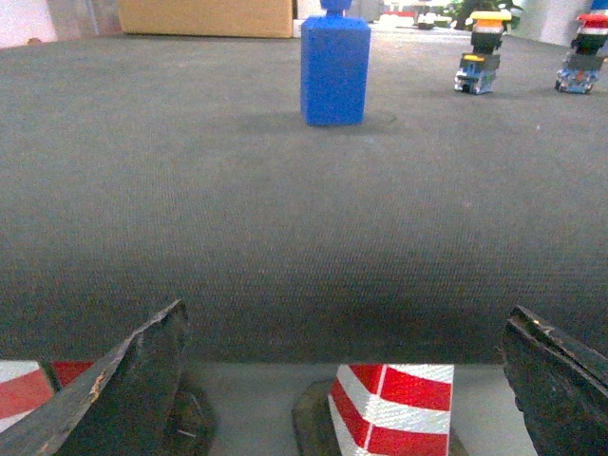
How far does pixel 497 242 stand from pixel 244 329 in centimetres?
12.2

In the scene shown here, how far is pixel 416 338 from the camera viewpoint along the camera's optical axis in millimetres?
170

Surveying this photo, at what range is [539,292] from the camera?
167 millimetres

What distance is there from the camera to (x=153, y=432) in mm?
86

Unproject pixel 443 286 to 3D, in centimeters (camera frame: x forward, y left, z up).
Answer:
(16.5, -5.6, -2.1)

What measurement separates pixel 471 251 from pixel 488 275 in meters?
0.013

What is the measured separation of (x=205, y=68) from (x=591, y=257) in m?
0.547

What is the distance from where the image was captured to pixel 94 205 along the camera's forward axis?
19.4cm

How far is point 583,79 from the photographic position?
424 mm

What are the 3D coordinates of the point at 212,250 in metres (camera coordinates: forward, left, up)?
(0.173, 0.045, -0.006)

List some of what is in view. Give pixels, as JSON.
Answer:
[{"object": "cardboard box", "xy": [205, 16]}]

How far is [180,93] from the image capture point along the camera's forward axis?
1.350 ft

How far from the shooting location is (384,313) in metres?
0.167

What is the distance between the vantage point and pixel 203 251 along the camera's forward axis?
17.3 cm

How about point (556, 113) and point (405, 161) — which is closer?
point (405, 161)

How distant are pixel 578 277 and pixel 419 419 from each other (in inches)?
24.32

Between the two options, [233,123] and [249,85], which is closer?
[233,123]

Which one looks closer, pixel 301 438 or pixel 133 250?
pixel 133 250
